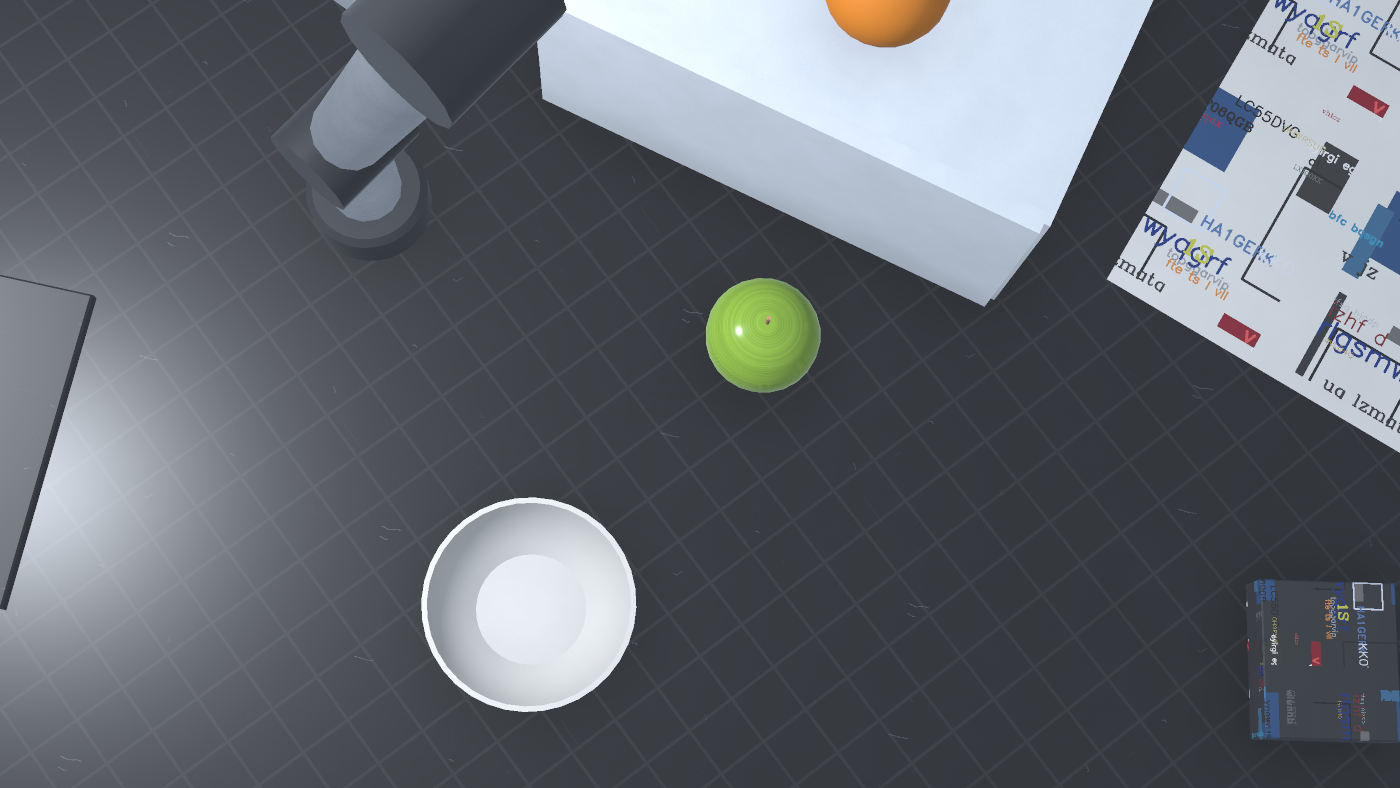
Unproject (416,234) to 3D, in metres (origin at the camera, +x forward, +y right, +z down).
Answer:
(1.141, -0.164, -0.092)

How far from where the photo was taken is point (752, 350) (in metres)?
1.09

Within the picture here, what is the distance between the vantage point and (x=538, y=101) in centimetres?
117.5

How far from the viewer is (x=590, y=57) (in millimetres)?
1073

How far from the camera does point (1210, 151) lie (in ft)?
3.90

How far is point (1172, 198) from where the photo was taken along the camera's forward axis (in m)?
1.18

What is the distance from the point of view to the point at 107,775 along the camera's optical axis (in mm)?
1084

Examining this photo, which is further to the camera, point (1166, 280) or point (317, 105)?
point (1166, 280)

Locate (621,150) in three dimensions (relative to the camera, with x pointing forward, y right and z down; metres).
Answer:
(1.171, -0.047, -0.145)

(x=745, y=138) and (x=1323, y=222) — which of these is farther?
(x=1323, y=222)

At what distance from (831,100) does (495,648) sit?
14.03 inches

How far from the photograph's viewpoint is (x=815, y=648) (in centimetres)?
111.6

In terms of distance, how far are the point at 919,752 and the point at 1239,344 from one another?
0.31 metres

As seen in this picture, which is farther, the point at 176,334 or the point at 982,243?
the point at 176,334

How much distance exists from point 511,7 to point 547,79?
479 millimetres

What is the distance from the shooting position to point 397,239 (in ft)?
3.68

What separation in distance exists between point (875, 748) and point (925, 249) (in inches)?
11.13

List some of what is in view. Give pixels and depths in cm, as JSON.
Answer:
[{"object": "box", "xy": [1323, 661], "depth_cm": 110.0}]
